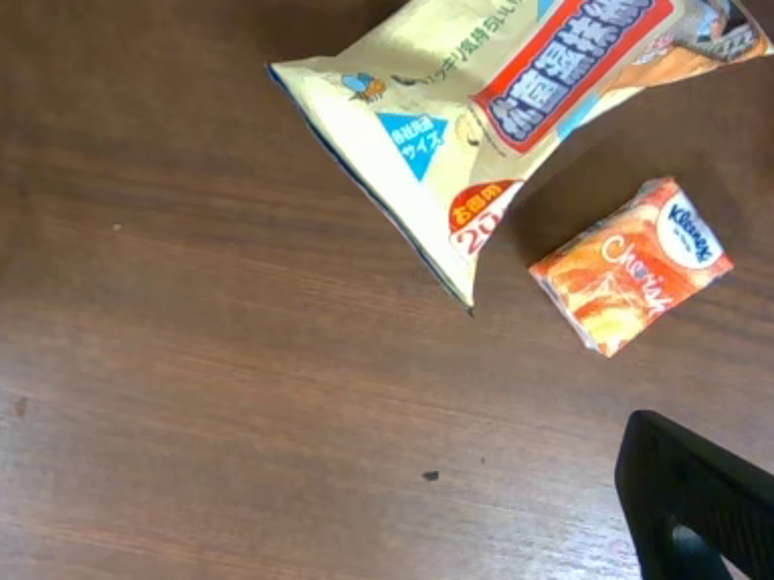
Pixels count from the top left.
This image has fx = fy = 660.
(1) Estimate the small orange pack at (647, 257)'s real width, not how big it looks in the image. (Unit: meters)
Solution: 0.049m
